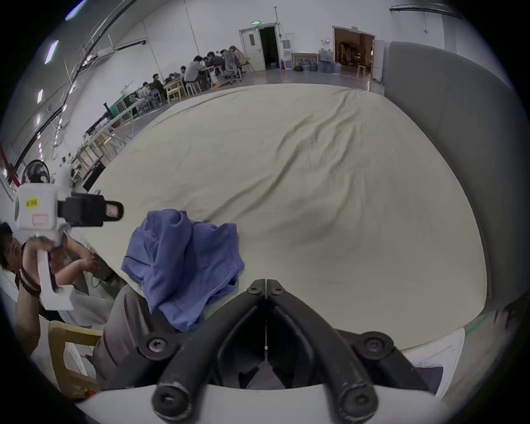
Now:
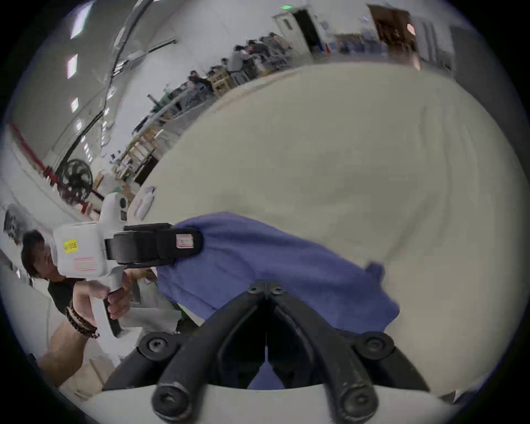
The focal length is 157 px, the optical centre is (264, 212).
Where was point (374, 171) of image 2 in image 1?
[226, 170]
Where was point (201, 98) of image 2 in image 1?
[154, 105]
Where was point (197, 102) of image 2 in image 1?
[150, 108]
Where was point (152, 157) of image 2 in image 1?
[100, 163]
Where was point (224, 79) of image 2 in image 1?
[178, 88]
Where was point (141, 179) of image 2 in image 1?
[88, 185]
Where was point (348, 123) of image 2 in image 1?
[228, 139]
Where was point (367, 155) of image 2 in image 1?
[226, 160]
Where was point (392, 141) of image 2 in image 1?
[251, 148]
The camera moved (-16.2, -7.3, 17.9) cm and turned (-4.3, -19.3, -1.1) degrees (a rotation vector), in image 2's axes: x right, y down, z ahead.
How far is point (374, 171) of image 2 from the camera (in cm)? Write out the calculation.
Same point in image 1: (226, 170)
Lens distortion: too large to triangulate
Depth by eye ~ 23.3 cm
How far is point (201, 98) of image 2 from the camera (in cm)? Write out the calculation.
Same point in image 1: (154, 105)
Lens distortion: too large to triangulate
Depth by eye ~ 473.2 cm
